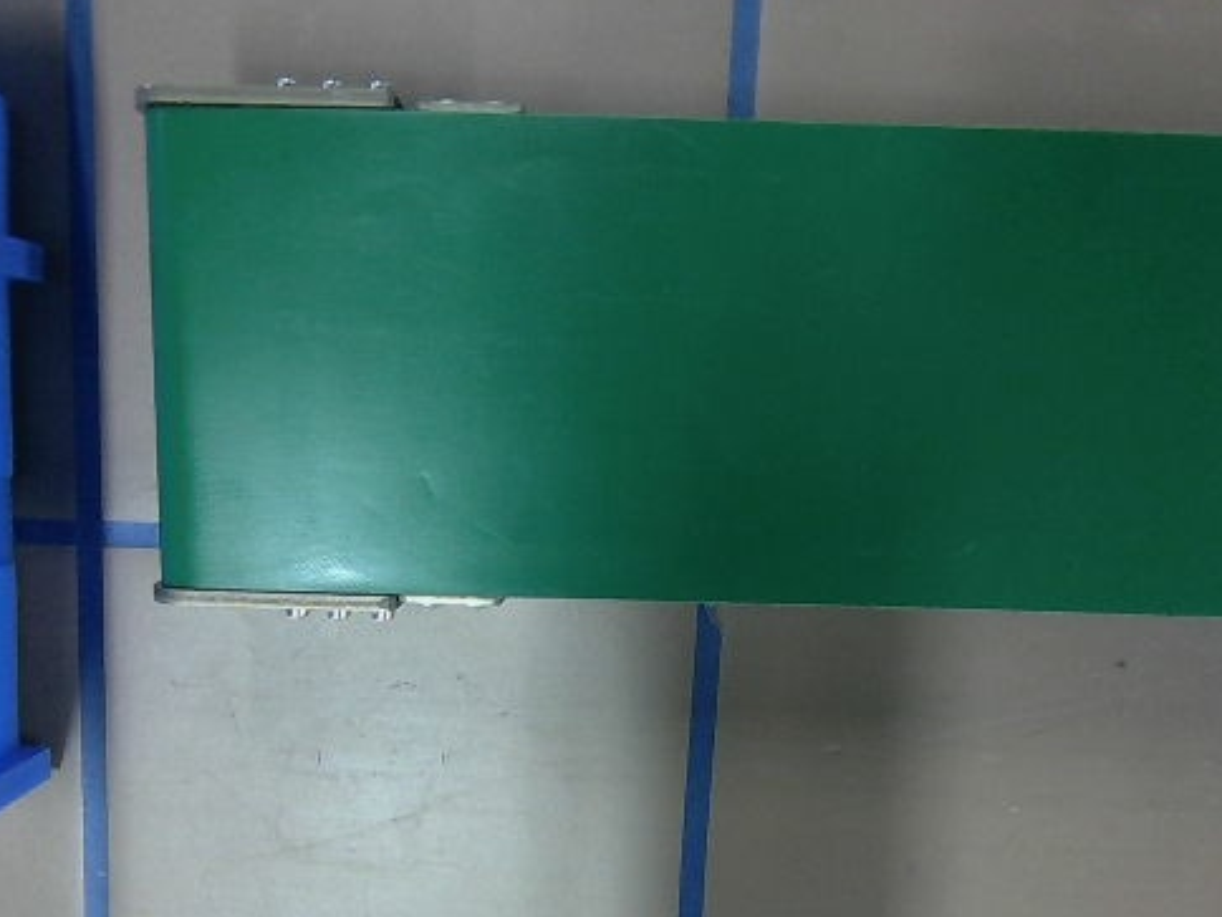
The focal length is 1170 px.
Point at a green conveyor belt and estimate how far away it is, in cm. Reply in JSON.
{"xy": [801, 370], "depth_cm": 37.3}
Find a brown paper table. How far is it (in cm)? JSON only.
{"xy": [1054, 827], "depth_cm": 46.7}
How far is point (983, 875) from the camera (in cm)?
47.0
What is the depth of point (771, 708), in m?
0.46
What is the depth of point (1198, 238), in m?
0.37
